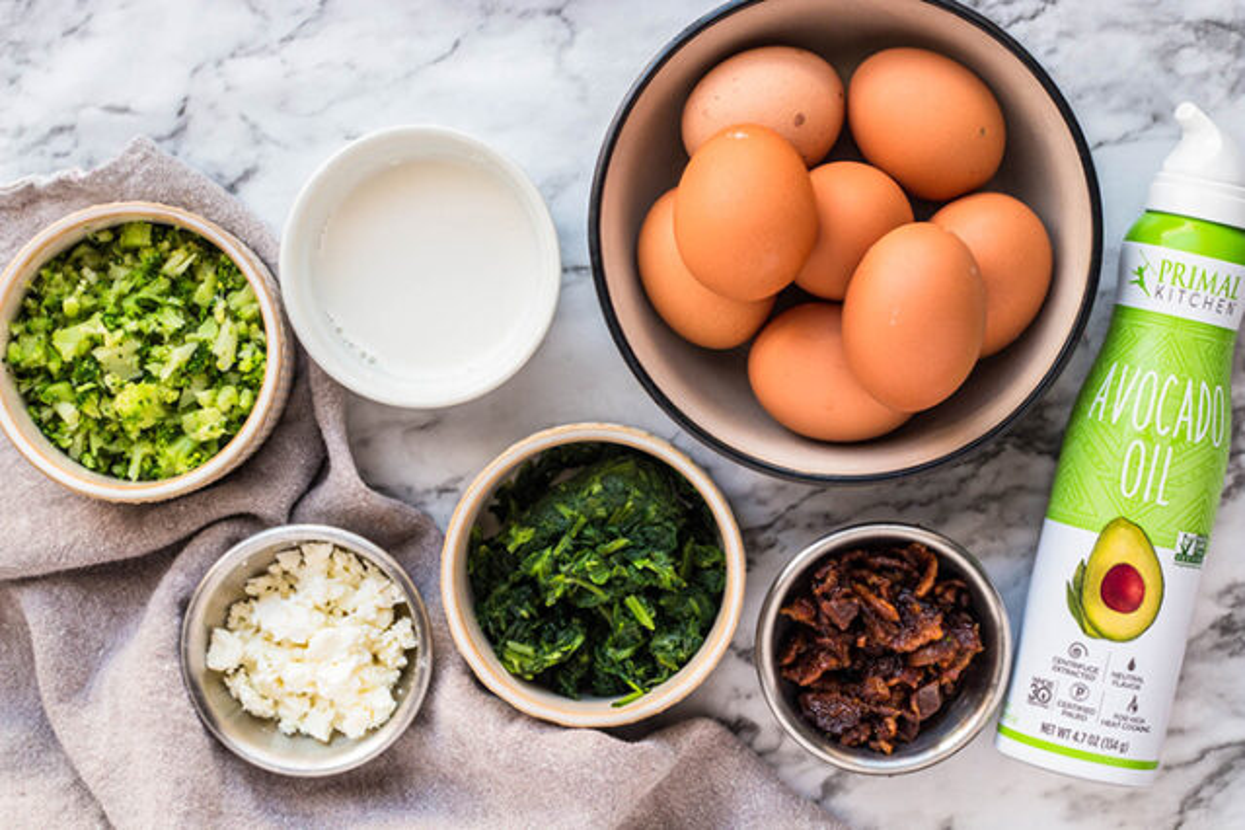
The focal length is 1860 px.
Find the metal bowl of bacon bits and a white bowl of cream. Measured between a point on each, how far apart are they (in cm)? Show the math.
Metal bowl of bacon bits: at (883, 647), depth ≈ 57.2 cm
White bowl of cream: at (419, 267), depth ≈ 58.6 cm
Offset across the image ≈ 18.6 cm
Depth offset = 58.6 - 57.2 = 1.4 cm
Total distance = √(offset across the image² + depth offset²) = √(18.6² + 1.4²) = 18.7 cm
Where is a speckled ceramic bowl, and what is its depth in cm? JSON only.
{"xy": [480, 641], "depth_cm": 58.5}
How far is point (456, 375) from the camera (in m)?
0.588
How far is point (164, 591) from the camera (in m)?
0.600
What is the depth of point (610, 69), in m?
0.598
